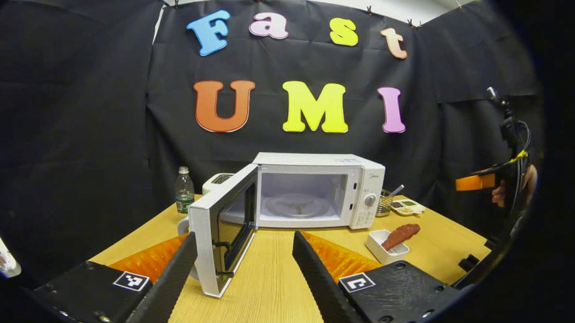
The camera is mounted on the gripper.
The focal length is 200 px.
I need the actual distance from point x=254, y=69 to point x=125, y=113, not the on-screen one. [cm] Roughly is fine.
67
What's the depth of point x=118, y=46 in this frame (cm)? Roughly is fine.
49
Estimate the distance from the camera to point x=105, y=184. [cm] Roughly is fine.
57
Let me know the depth of point x=230, y=108. [cm] Roughly is fine.
88
Measure how far point x=105, y=184 and point x=118, y=46 are from each other. [cm] Roughly is fine.
71
Camera-to-point x=125, y=113 range (cm)? Roughly is fine.
64
